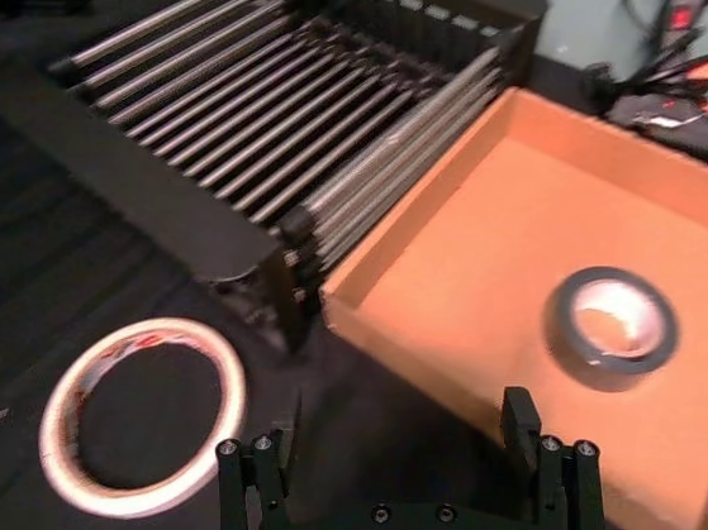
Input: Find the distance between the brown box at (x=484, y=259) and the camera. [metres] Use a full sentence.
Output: The brown box at (x=484, y=259) is at a depth of 0.30 m.
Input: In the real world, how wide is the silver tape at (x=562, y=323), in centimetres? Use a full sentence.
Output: Side to side, the width of the silver tape at (x=562, y=323) is about 6 cm.
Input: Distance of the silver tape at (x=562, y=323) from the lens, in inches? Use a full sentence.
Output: The silver tape at (x=562, y=323) sits 10 in from the camera.
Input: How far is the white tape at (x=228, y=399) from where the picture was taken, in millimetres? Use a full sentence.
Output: Measured from the camera, the white tape at (x=228, y=399) is 238 mm away.
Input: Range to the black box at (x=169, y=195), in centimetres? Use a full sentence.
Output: The estimated depth of the black box at (x=169, y=195) from the camera is 21 cm.
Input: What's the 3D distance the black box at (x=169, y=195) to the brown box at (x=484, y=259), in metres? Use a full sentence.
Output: A straight line from the black box at (x=169, y=195) to the brown box at (x=484, y=259) would be 0.18 m long.
